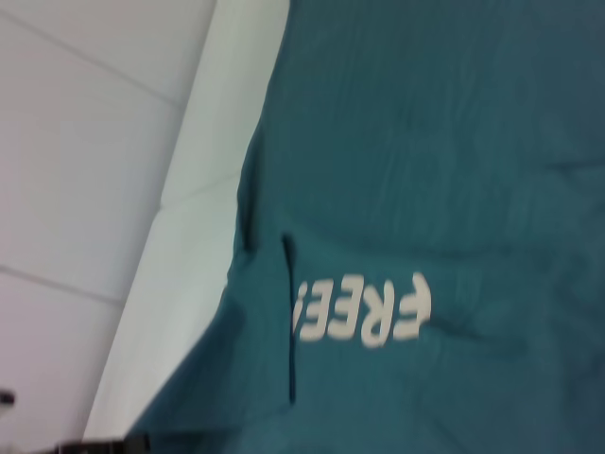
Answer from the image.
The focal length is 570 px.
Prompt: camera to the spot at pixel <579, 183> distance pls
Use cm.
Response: 34.5 cm.

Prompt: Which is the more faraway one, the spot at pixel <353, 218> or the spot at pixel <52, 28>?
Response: The spot at pixel <52, 28>.

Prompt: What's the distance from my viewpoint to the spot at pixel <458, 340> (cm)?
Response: 37.6 cm.

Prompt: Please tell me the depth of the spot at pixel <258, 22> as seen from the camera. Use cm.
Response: 90.3 cm.

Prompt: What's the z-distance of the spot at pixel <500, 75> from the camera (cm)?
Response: 43.2 cm.

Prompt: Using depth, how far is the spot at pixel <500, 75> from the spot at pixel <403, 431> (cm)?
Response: 26.7 cm.

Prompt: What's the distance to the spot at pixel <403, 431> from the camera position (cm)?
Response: 38.6 cm.

